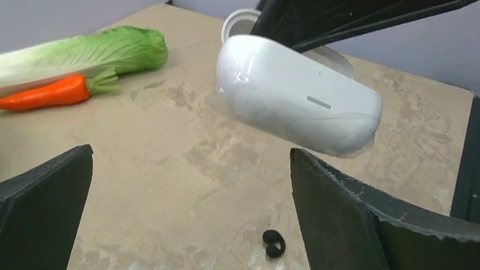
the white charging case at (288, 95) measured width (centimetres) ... 2.8
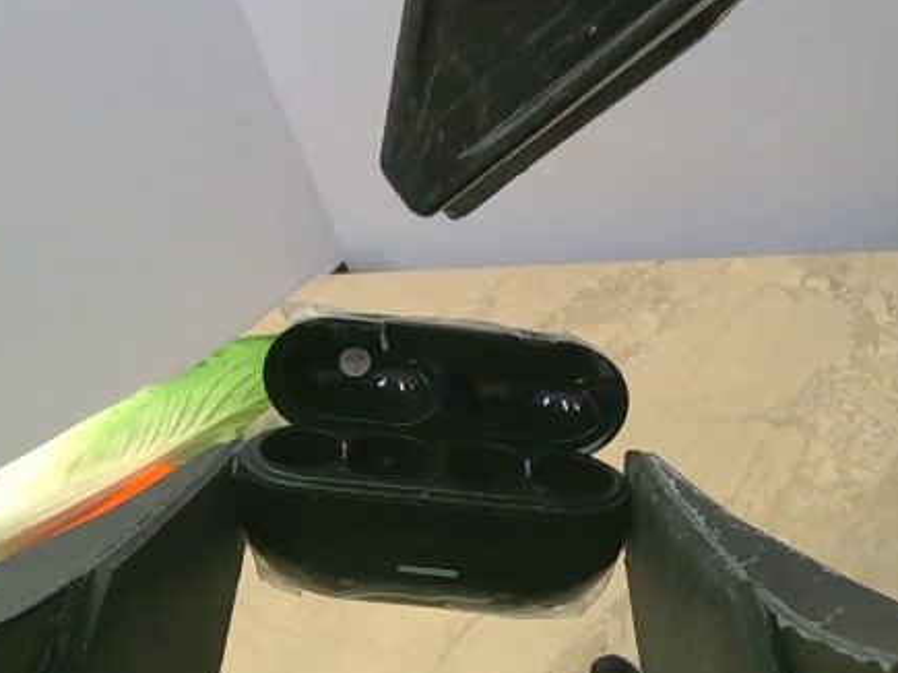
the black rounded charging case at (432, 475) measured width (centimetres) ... 6.4
